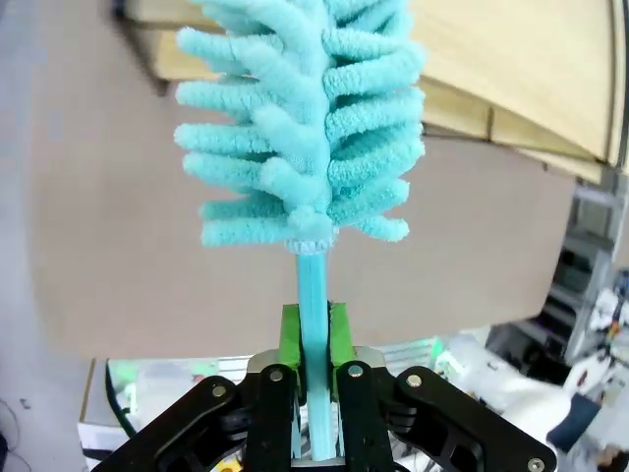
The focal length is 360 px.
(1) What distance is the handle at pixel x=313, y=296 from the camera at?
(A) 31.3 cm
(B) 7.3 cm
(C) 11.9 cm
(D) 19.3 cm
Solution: (C)
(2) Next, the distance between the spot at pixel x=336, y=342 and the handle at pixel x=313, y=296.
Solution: 1.9 cm.
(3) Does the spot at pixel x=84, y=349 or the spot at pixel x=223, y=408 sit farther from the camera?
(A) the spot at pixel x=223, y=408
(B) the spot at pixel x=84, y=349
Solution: (B)
